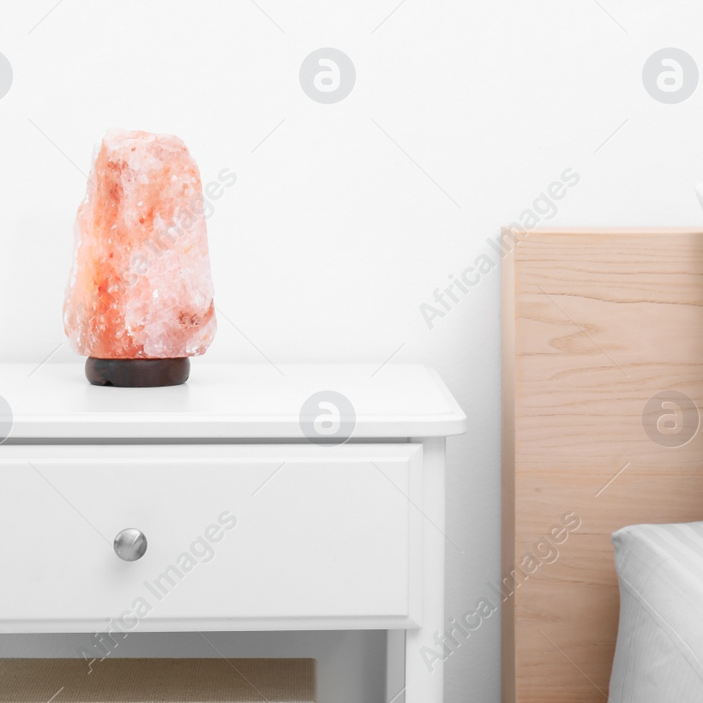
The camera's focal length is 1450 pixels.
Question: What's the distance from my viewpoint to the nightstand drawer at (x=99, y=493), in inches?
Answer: It's roughly 42.4 in from the lens.

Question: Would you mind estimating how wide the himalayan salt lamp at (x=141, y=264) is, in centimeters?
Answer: I'd put it at 10.9 cm.

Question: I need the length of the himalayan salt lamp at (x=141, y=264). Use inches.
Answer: I'd say 8.1 in.

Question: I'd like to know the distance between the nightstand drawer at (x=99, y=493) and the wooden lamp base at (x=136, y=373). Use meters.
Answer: Somewhere around 0.133 m.

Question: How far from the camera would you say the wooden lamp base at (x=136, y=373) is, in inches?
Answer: 46.5 in.

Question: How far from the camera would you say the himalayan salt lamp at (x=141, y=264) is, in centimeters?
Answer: That's 116.5 cm.

